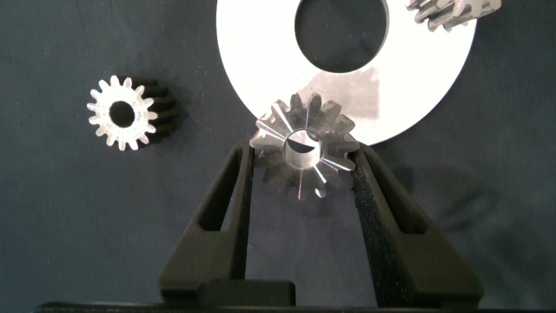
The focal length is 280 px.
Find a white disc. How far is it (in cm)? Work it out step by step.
Location: (387, 94)
Opposite edges: (226, 72), (459, 72)
Apparent span = 459 - 226 = 233 px
True span ≈ 13.3 cm
Distance = focal length × true span / apparent span = 280 × 13.3 / 233 = 16.0 cm
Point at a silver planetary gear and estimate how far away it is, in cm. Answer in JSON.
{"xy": [448, 13], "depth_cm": 14.1}
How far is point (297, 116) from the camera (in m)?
0.11
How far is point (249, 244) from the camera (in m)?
0.20
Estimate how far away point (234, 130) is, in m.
0.18
